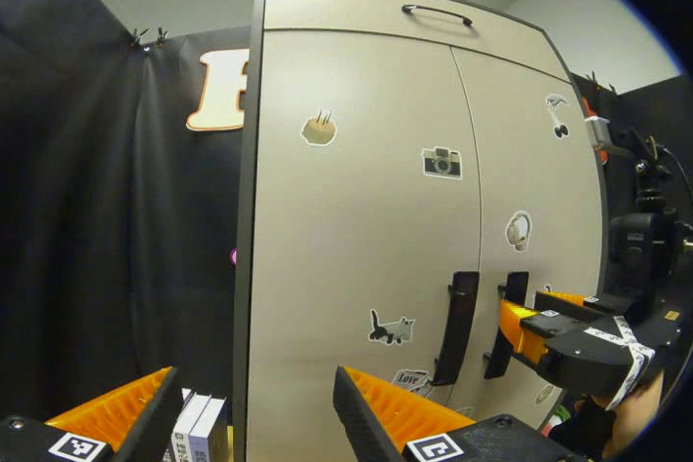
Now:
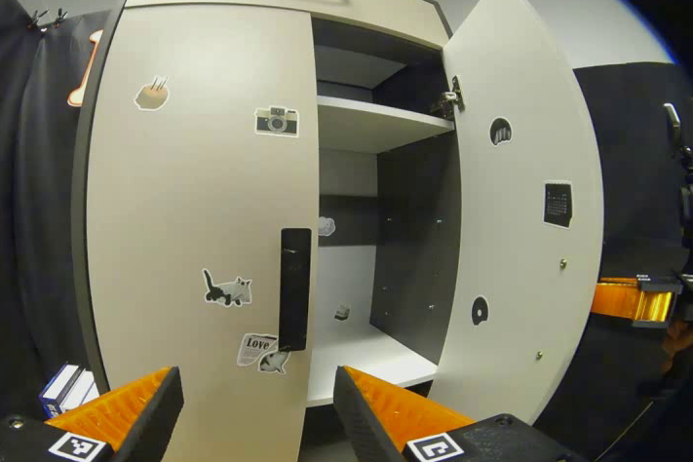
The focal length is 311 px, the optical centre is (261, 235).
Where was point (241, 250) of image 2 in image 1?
[408, 291]
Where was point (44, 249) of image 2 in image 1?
[161, 271]
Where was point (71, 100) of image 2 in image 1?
[190, 124]
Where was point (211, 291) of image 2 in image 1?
[376, 331]
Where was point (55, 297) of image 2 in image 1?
[168, 319]
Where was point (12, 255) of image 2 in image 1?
[125, 275]
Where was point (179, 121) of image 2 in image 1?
[349, 158]
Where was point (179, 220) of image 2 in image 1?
[352, 260]
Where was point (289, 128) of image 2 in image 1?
[454, 170]
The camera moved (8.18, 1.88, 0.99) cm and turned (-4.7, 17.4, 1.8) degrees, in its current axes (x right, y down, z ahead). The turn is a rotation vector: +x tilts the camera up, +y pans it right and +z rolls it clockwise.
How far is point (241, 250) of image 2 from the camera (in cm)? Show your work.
Match in image 1: (408, 291)
Lens distortion: too large to triangulate
Depth ≈ 32.9 cm
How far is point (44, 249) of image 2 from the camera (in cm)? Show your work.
Match in image 1: (161, 271)
Lens distortion: too large to triangulate
Depth ≈ 69.1 cm
